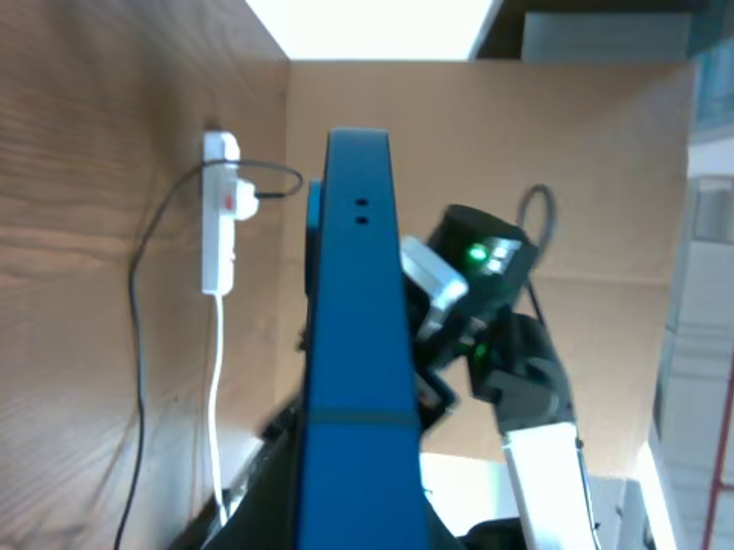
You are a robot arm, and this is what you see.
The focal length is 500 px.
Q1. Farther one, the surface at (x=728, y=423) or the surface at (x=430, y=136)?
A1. the surface at (x=728, y=423)

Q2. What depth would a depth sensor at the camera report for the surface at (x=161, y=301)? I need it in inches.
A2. 20.4 inches

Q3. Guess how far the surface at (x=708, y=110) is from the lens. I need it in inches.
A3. 109.3 inches

